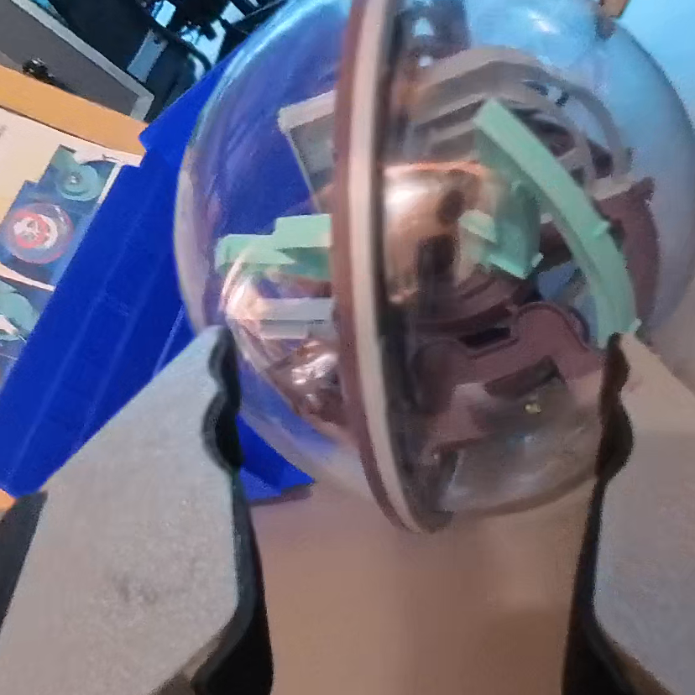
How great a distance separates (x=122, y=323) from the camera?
49.6 centimetres

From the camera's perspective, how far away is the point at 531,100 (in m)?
0.14

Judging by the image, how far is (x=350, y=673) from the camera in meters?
0.26

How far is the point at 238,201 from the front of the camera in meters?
0.16

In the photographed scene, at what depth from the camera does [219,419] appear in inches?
4.18

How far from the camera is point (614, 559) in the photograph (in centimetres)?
7.5
